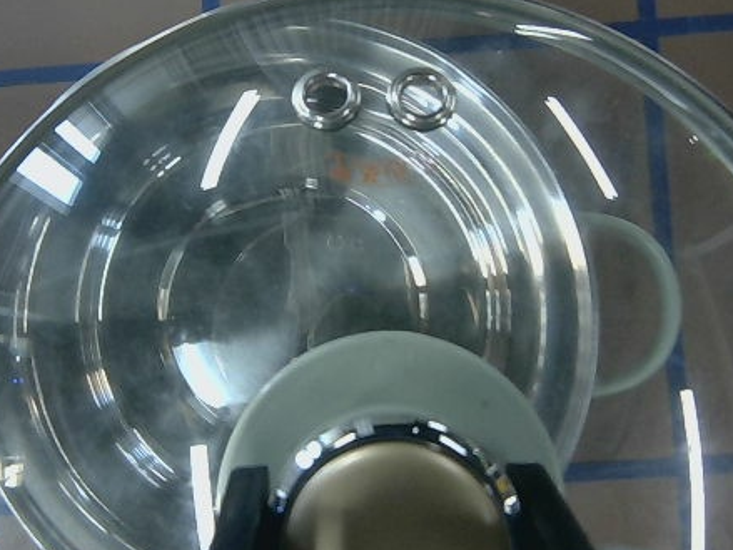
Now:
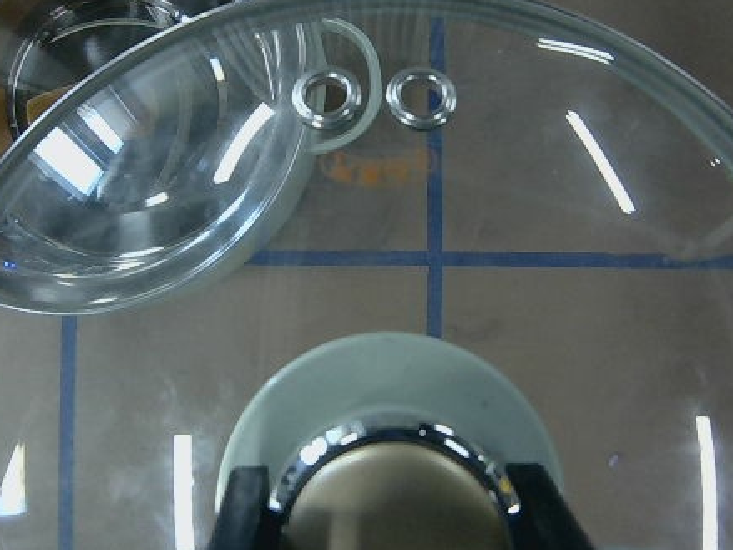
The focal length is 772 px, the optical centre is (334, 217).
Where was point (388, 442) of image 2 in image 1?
moved
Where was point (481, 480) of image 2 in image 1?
moved
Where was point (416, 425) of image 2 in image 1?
moved
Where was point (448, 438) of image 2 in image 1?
moved
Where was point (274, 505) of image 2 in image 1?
moved
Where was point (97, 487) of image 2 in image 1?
out of view
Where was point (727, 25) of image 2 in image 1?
out of view
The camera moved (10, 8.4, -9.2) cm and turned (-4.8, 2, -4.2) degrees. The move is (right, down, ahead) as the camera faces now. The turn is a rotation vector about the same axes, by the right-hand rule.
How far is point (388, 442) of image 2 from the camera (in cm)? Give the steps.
In image 1: it moved, so can't triangulate
Depth by eye ≈ 14.0 cm
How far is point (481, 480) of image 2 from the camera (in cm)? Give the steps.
In image 1: it moved, so can't triangulate
Depth by eye ≈ 13.8 cm
